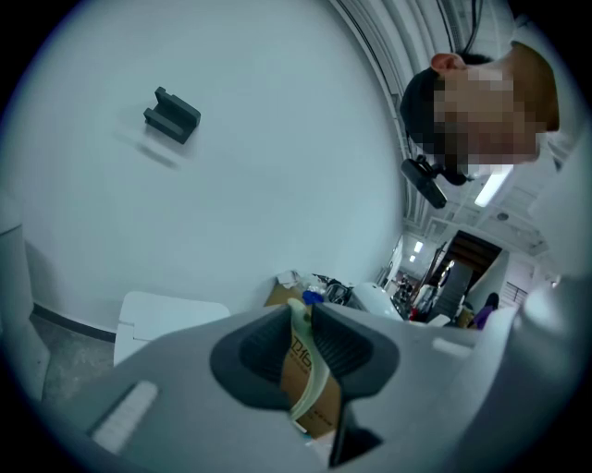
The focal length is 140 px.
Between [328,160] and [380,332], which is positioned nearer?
[380,332]

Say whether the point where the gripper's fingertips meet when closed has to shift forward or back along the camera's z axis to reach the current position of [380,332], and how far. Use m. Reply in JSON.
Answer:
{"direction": "back", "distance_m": 0.049}

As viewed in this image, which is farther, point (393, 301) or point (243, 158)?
point (393, 301)

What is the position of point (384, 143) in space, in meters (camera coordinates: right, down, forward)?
(0.963, -1.056, 1.253)

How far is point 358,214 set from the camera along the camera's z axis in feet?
4.269

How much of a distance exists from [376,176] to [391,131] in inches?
29.17

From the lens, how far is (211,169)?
44.5cm

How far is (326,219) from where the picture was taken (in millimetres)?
989

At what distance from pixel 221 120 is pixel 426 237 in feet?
16.284

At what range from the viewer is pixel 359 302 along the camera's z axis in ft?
2.224

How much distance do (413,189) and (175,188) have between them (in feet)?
10.489

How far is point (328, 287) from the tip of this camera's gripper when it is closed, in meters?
0.739

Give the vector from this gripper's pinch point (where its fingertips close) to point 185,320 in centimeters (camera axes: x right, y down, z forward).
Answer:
(-39.8, 23.4, 24.5)

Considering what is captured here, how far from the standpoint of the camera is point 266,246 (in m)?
0.734

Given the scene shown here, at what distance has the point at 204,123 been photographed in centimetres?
36.2

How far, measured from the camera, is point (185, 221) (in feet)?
1.458

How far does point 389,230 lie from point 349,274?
1.431 m

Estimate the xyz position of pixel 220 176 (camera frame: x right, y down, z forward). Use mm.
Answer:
(-307, -235, 478)

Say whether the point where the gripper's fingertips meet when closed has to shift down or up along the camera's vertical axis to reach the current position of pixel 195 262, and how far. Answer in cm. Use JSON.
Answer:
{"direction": "down", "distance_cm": 6.0}

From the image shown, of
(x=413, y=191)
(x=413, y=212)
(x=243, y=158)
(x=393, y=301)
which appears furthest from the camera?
(x=413, y=212)

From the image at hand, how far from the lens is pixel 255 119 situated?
0.469 m

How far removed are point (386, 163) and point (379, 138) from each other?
36.3cm

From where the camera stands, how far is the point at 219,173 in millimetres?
470

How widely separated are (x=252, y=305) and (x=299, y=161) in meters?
0.898

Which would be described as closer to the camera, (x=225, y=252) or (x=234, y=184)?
(x=234, y=184)

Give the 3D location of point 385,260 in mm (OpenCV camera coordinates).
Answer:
(2120, 576, 3084)

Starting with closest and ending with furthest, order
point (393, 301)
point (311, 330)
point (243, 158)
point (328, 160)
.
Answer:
point (311, 330), point (243, 158), point (393, 301), point (328, 160)
